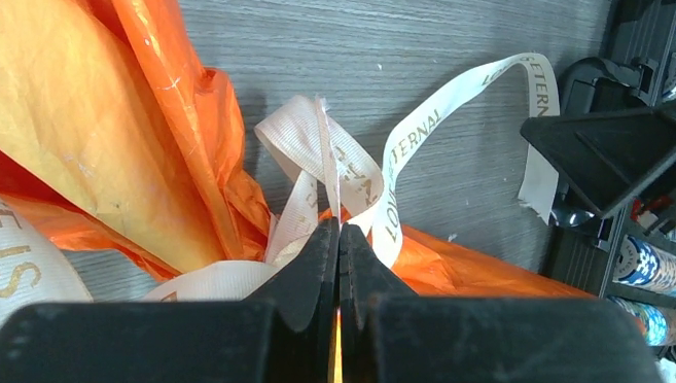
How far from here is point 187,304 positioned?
0.034m

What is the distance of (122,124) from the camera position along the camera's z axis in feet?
0.402

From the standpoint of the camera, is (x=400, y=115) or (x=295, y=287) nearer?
(x=295, y=287)

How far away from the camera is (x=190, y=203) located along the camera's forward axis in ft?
0.484

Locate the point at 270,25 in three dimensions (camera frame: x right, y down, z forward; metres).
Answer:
(-0.032, -0.077, 0.204)

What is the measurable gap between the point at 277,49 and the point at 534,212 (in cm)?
26.1

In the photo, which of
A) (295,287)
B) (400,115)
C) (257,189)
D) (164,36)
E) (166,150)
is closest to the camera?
(295,287)

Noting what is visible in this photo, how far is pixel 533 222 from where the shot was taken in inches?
14.44

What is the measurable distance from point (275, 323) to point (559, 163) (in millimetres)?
274

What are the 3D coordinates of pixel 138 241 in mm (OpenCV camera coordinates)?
(-57, 14, 129)

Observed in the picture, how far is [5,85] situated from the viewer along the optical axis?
96 mm

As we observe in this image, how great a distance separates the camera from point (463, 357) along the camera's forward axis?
3.2cm

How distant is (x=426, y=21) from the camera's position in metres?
0.261

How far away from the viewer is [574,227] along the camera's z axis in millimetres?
347

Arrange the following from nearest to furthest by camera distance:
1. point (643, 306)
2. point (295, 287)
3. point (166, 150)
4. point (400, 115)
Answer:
point (295, 287), point (166, 150), point (400, 115), point (643, 306)

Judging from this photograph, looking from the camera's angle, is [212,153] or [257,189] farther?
[257,189]

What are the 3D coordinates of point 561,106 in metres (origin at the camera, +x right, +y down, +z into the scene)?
(0.176, -0.067, 0.344)

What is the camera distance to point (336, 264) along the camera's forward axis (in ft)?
0.351

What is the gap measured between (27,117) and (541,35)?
340mm

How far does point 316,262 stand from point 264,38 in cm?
13.6

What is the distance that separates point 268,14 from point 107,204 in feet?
0.403

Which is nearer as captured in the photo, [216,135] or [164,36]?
[164,36]

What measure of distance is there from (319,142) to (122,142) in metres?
0.076
